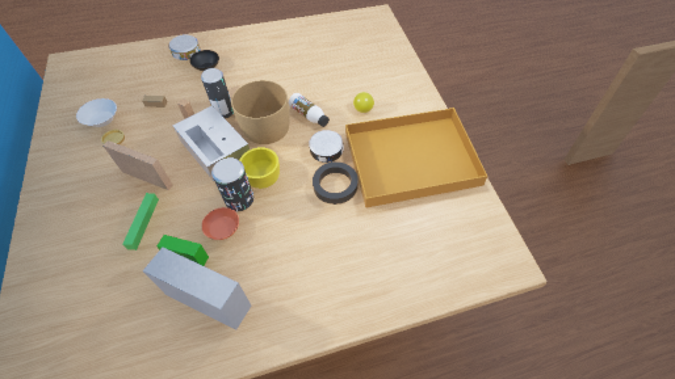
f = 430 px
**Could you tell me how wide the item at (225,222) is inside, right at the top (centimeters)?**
7.8 cm

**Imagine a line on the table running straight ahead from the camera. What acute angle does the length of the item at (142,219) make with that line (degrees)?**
10 deg

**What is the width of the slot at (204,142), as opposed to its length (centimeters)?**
3.6 cm

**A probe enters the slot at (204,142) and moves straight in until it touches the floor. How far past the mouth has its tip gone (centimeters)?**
4.7 cm

